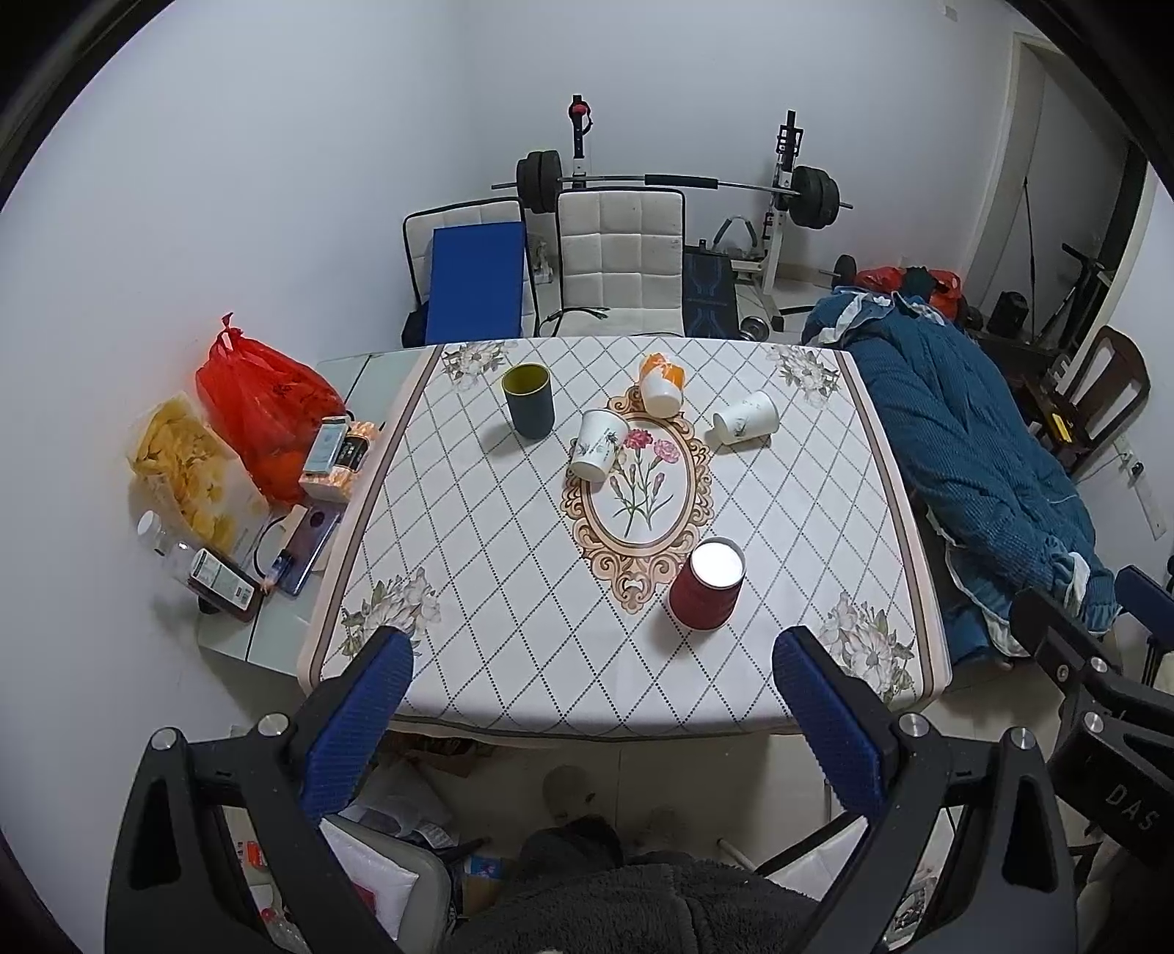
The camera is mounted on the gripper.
Is the dark green cup at (527,382) more than 10 centimetres in width? Reply YES or NO.
NO.
How far back from the lens is the orange-white cup at (662,372)? Reply in plain English.
The orange-white cup at (662,372) sits about 68.3 centimetres away.
How far off is the red paper cup at (703,594) from whoever took this picture? Reply in plain English.
45.9 centimetres.
